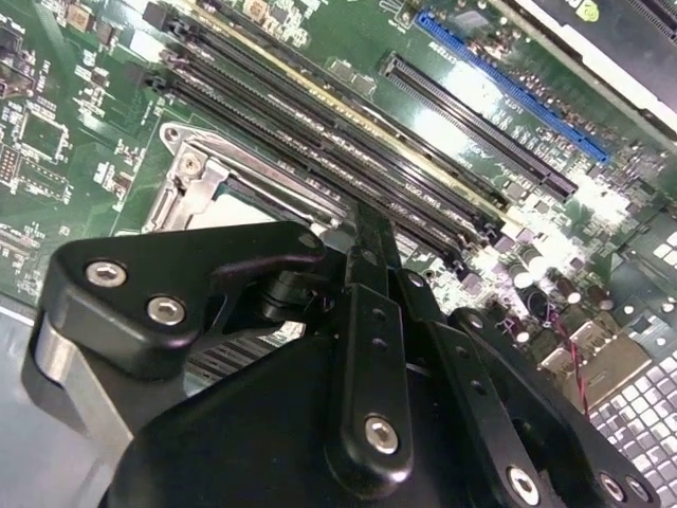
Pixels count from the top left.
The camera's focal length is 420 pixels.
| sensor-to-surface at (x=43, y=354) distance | 73 millimeters. |
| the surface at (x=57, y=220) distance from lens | 189 millimeters. |
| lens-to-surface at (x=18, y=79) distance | 161 millimeters. |
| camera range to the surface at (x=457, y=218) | 180 millimeters. |
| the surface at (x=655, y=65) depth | 90 millimeters. |
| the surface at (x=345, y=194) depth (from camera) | 176 millimeters. |
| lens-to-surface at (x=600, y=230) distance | 185 millimeters. |
